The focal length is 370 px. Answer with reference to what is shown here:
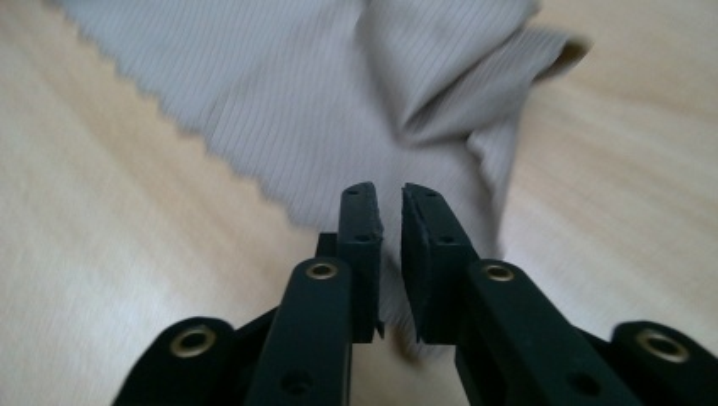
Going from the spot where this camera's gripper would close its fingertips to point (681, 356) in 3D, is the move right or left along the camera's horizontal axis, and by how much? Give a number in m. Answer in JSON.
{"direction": "right", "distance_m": 0.039}

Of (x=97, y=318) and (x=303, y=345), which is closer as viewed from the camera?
(x=303, y=345)

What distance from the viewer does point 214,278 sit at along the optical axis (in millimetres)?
139

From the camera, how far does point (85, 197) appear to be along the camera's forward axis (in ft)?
0.50

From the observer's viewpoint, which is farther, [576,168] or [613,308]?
[576,168]

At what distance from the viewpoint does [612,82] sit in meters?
0.18

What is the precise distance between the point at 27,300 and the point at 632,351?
17.8 centimetres

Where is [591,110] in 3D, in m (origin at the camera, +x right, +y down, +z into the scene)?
(0.109, -0.043, 0.171)

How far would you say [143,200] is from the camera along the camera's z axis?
0.15 metres

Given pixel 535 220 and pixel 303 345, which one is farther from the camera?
pixel 535 220

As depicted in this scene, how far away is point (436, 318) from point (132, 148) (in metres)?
0.15

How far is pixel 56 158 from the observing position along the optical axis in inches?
6.23

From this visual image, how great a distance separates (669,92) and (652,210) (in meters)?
0.07

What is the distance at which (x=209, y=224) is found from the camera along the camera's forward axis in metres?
0.15

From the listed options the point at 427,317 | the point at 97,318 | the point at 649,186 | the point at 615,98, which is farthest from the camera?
the point at 615,98

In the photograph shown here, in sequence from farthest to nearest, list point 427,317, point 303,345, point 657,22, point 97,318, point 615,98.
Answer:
point 657,22, point 615,98, point 97,318, point 427,317, point 303,345

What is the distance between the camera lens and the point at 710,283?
0.14 m

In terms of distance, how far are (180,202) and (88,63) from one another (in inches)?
3.81

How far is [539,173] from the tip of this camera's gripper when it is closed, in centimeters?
8.3

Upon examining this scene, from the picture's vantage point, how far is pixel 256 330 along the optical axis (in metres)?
0.06

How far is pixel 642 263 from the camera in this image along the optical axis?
0.14 meters

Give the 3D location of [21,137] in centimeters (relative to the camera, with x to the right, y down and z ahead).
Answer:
(-14.9, -2.9, 16.2)

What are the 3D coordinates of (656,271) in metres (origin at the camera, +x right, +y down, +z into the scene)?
(0.113, 0.026, 0.139)

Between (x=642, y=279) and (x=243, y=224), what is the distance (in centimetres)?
15.6

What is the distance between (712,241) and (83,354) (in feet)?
0.78

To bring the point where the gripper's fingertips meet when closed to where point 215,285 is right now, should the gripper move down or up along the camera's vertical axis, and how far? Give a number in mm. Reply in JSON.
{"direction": "down", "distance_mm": 24}

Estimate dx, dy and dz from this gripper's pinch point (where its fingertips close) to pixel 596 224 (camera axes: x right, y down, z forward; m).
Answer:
(0.087, 0.002, 0.034)
